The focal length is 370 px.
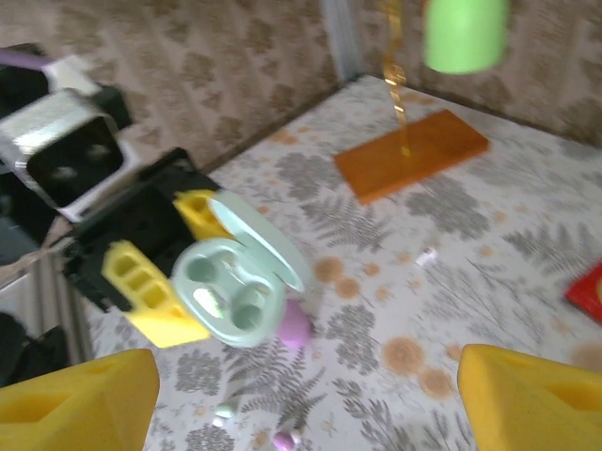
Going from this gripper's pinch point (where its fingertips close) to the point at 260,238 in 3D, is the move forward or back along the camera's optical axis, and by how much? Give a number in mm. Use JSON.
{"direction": "forward", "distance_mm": 67}

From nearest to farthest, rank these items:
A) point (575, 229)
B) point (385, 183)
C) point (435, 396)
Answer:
point (435, 396)
point (575, 229)
point (385, 183)

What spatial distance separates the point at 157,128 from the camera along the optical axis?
2.322 ft

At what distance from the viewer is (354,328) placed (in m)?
0.420

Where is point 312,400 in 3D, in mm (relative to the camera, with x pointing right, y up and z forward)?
(9, -182, 380)

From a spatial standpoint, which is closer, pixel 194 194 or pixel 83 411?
pixel 83 411

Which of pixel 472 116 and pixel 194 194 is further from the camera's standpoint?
pixel 472 116

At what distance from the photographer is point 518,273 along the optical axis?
40.7 cm

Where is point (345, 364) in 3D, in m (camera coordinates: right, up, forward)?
(0.045, -0.150, 0.395)

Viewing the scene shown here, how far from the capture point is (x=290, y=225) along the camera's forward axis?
1.849 ft

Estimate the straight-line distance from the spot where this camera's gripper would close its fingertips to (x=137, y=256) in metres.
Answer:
0.126

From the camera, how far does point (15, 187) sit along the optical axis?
0.257m

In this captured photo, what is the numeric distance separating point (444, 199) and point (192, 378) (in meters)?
0.402

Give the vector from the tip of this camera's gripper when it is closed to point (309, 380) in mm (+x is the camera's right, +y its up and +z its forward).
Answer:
(6, -132, 302)

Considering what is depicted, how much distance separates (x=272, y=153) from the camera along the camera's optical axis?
2.339ft

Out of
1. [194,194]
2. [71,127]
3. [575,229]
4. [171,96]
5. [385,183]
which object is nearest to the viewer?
[71,127]

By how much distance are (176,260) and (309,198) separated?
1.218ft

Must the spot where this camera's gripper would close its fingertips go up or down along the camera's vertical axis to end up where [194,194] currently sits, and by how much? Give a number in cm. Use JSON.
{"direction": "up", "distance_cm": 5.3}

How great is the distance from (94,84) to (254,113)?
2.127 feet

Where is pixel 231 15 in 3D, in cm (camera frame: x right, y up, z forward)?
(-13.4, 39.1, 67.9)

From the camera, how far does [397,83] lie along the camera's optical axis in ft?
1.682

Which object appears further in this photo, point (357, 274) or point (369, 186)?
point (369, 186)

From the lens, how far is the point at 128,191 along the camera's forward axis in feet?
0.679

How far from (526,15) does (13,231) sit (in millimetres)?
624

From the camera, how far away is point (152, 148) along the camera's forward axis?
721 mm

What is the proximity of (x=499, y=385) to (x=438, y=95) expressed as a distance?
72.1 centimetres

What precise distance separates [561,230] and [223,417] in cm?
43.7
